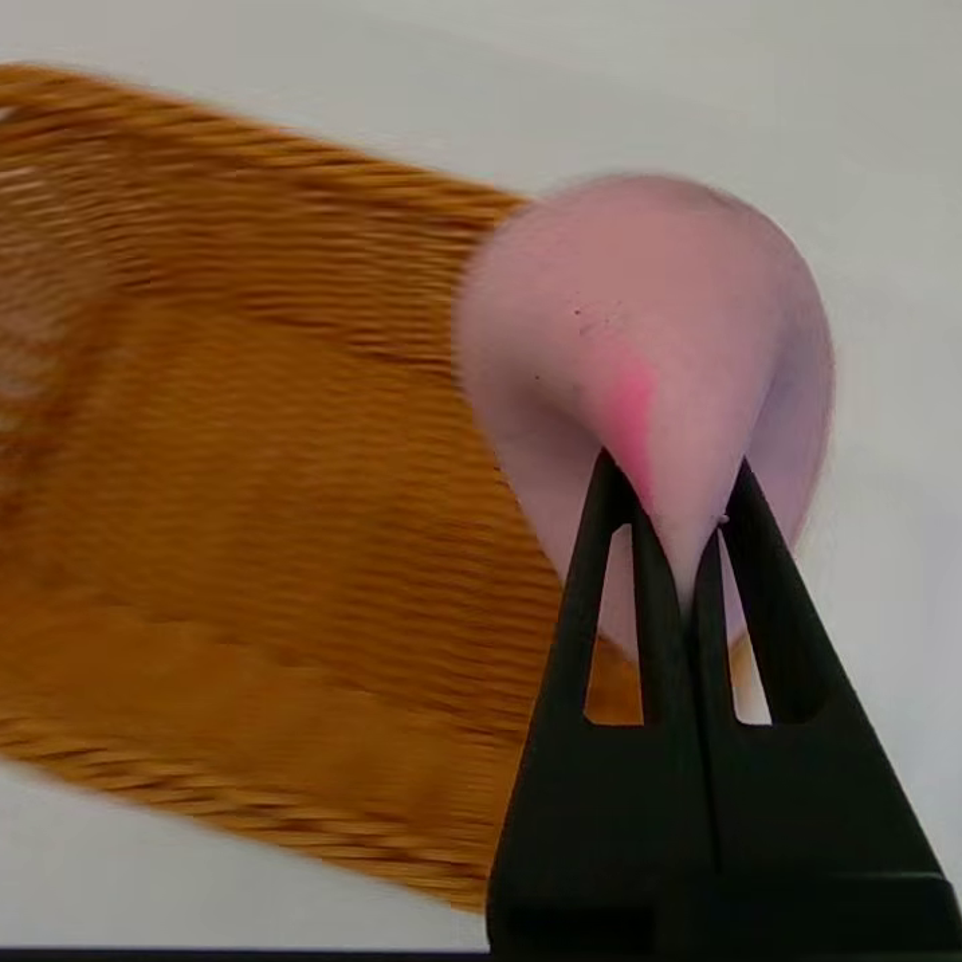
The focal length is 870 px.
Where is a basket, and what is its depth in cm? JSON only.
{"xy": [129, 541], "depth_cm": 31.8}
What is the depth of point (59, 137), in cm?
28.2
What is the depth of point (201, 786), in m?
0.217
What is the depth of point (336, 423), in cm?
33.1
